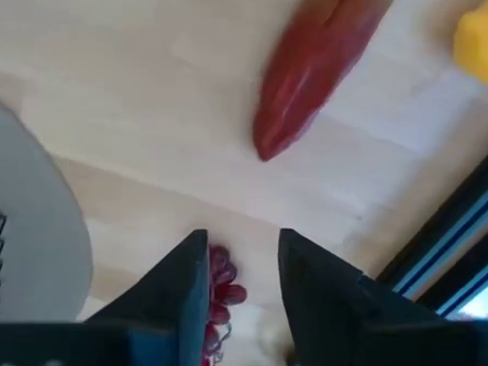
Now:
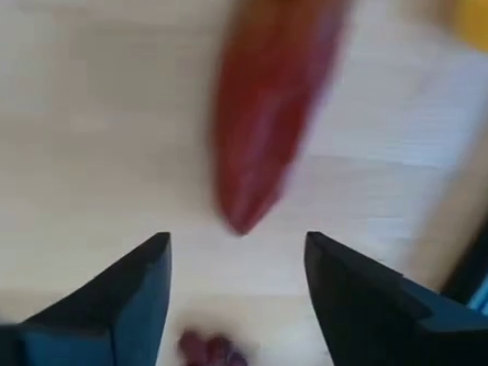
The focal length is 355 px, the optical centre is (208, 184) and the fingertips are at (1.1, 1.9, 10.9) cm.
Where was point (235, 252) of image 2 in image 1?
[253, 176]
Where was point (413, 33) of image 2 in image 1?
[422, 45]
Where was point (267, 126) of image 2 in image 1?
[303, 83]
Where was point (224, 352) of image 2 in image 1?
[222, 258]
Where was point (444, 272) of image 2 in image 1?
[400, 242]
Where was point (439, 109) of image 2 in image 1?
[425, 107]
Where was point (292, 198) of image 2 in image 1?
[305, 145]
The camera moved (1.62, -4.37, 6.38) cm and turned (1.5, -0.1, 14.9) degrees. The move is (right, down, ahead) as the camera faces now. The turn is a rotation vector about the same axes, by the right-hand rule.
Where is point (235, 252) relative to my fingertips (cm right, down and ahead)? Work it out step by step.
Same point in image 1: (253, 176)
Lens distortion: small
With the camera's turn undone = (253, 176) rotated by (-1.5, 0.1, -14.9) degrees = (251, 174)
Parallax in y = 174 - 252 = -78 px
Pixels from centre = 174 - 184 = -10 px
Depth = (focal length * move down - pixels from centre * move ahead) / parallax = (355 * (-4.37) - (-10) * 6.38) / (-78) = (-1551.35 - (-63.8)) / (-78) = -1487.55 / (-78) = 19.1 cm
Right of the camera = (x - centre x) * depth / focal length = (235 - 208) * 19.1 / 355 = 1.5 cm
Down from the camera = (y - centre y) * depth / focal length = (252 - 184) * 19.1 / 355 = 3.7 cm
From the fingertips = (right, down, depth) - fingertips = (1.5, 3.7, 19.1) - (1.1, 1.9, 10.9) = (0.4, 1.8, 8.2) cm
Between the fingers? no
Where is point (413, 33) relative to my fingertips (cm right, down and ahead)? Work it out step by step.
Same point in image 1: (422, 45)
Lens distortion: small
With the camera's turn undone = (422, 45) rotated by (-1.5, 0.1, -14.9) degrees = (379, 6)
Parallax in x = 379 - 413 = -34 px
Pixels from centre = 379 - 208 = 171 px
Depth = (focal length * move right - pixels from centre * move ahead) / parallax = (355 * 1.62 - 171 * 6.38) / (-34) = (575.1 - 1090.98) / (-34) = -515.88 / (-34) = 15.2 cm
Right of the camera ≈ 9.0 cm
Down from the camera ≈ -6.5 cm
From the fingertips = (right, down, depth) - fingertips = (9.0, -6.5, 15.2) - (1.1, 1.9, 10.9) = (7.9, -8.4, 4.3) cm
Between the fingers? no
